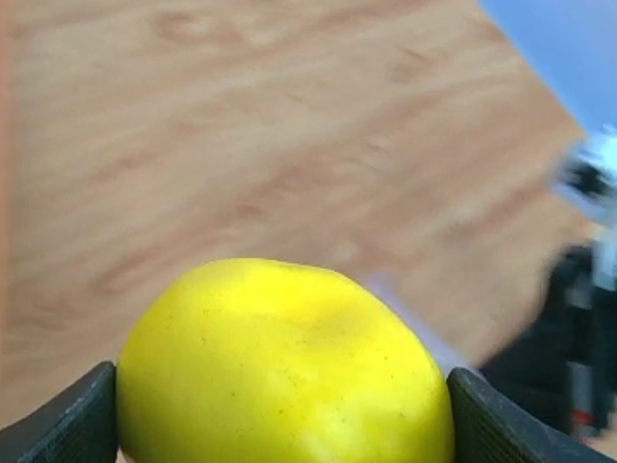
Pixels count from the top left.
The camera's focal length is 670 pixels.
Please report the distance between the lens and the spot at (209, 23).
approximately 0.633 m

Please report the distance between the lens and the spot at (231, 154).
approximately 0.571 m

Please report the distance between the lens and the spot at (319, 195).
approximately 0.584 m

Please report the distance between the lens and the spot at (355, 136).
approximately 0.631 m

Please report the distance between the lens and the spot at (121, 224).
approximately 0.503 m

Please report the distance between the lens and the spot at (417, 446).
approximately 0.116 m

